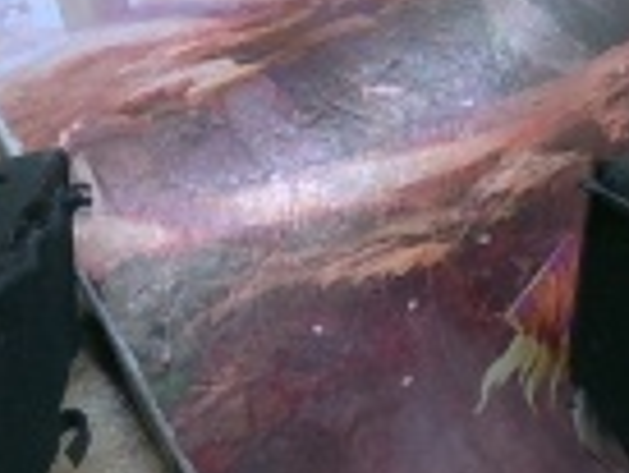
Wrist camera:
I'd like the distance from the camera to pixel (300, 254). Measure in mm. 99 mm
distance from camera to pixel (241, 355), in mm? 94 mm
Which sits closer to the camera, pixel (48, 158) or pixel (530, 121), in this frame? pixel (48, 158)
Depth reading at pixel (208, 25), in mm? 112 mm
